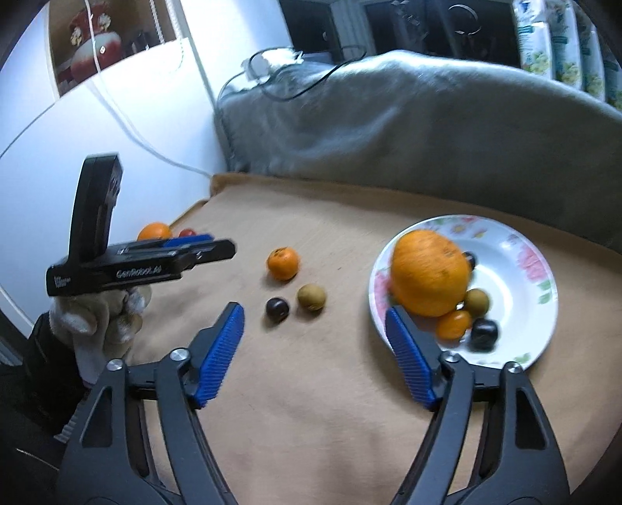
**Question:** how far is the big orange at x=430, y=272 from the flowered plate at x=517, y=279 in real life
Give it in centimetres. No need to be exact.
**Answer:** Roughly 11 centimetres.

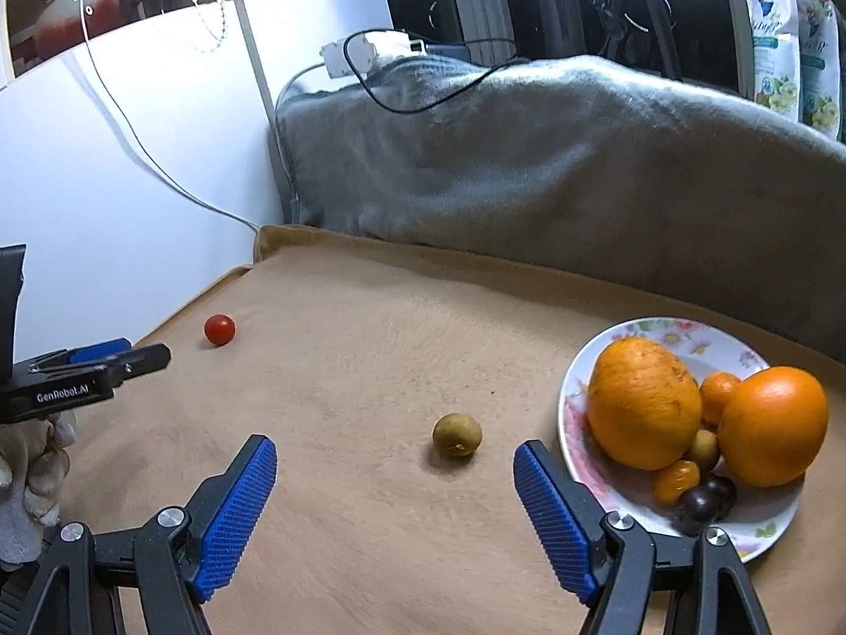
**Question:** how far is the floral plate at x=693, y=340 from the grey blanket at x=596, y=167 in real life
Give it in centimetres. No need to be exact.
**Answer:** Roughly 14 centimetres.

